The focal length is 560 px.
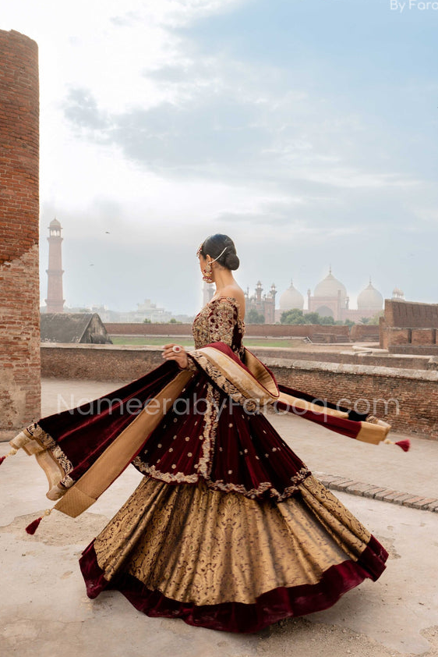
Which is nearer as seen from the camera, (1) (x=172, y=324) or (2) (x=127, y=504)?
(2) (x=127, y=504)

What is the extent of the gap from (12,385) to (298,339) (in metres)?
34.2

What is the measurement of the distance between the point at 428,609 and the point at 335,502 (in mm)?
794

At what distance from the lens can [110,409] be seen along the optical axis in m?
3.28

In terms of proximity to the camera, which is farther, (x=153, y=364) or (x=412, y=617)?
(x=153, y=364)

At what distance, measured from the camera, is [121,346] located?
49.5 feet

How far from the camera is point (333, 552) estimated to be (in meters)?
3.03

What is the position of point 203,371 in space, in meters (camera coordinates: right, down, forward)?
(-0.09, 0.23, 3.03)

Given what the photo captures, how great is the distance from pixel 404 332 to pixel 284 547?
81.4 feet

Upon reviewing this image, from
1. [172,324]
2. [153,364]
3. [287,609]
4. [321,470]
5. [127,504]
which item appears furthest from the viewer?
[172,324]

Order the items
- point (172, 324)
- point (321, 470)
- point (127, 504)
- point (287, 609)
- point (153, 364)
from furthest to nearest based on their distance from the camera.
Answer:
1. point (172, 324)
2. point (153, 364)
3. point (321, 470)
4. point (127, 504)
5. point (287, 609)

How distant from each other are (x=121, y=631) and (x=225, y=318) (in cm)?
176

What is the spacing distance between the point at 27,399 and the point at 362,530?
6117mm

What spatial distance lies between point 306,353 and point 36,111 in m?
17.6

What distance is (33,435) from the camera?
10.6 ft

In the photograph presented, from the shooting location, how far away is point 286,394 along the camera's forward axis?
3.54 meters

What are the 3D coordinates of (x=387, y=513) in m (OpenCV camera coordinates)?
(1.48, 1.62, 4.89)

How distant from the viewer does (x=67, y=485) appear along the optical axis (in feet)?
10.2

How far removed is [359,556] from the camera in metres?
3.12

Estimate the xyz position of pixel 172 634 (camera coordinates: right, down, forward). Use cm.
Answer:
(-24, 159, 290)

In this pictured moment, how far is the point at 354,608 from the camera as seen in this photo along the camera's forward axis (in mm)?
3190

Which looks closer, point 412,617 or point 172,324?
point 412,617

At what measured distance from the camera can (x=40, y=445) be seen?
328cm
